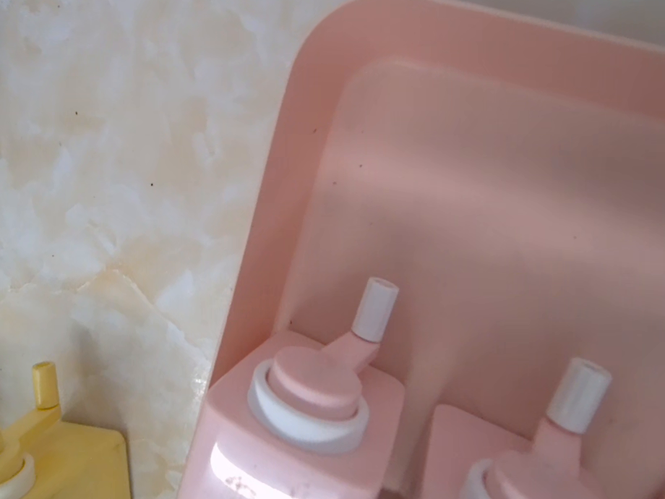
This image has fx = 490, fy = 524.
Out of the surface at (300, 404) and the surface at (350, 275), the one further from the camera is the surface at (350, 275).
Looking through the camera, the surface at (363, 137) is about 187 mm away.
Ranking the pink box near (632, 192) and the surface at (112, 67) by depth, the farther comes out as the surface at (112, 67).
In this image, the depth of the surface at (462, 184) is roughly 182 mm.
The distance between the camera and the surface at (363, 361) comes out to 165 mm.
In camera coordinates, the surface at (410, 175) has a depth of 185 mm.
